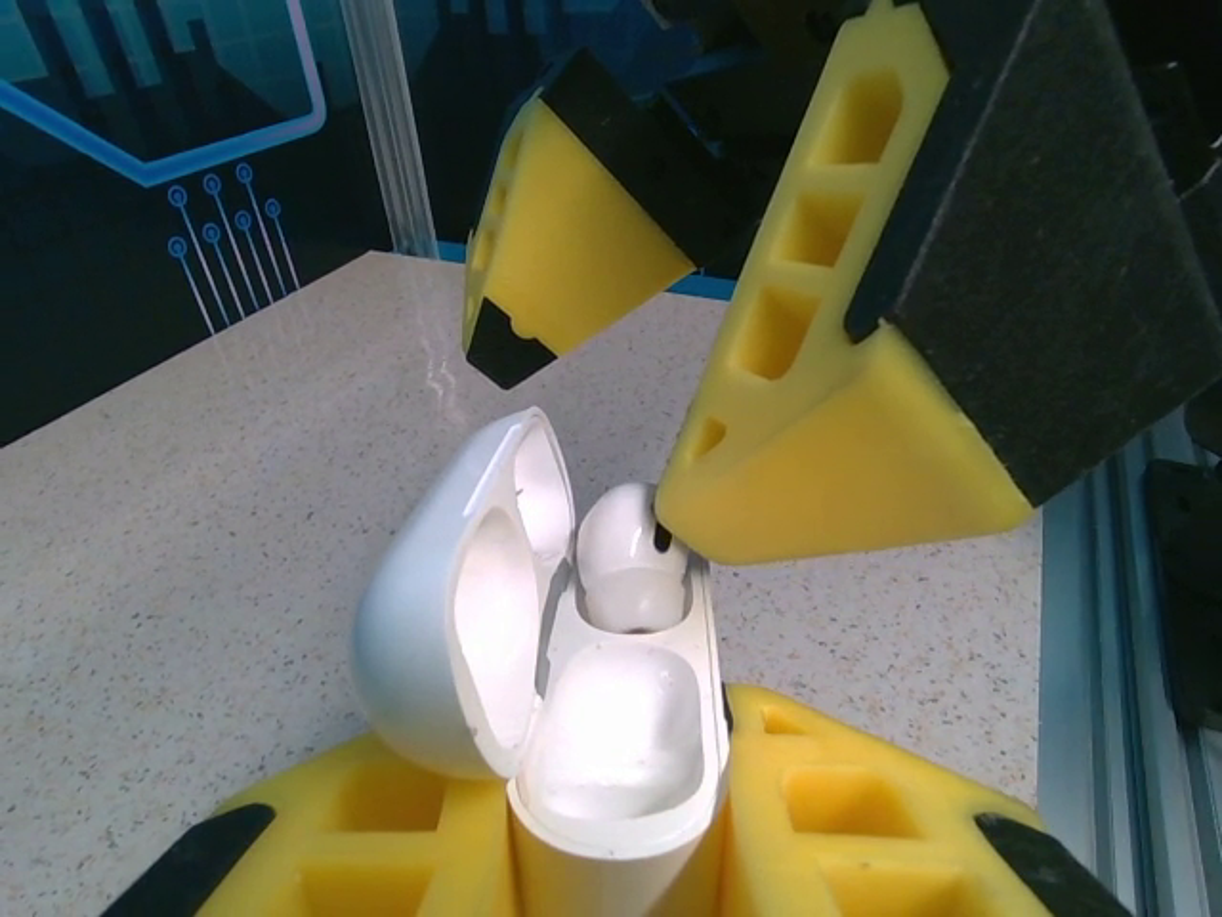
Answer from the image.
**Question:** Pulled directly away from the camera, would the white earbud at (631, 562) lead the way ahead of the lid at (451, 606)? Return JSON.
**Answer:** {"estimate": "yes"}

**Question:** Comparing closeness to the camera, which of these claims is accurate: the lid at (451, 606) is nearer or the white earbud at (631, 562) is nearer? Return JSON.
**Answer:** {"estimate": "the lid is nearer"}

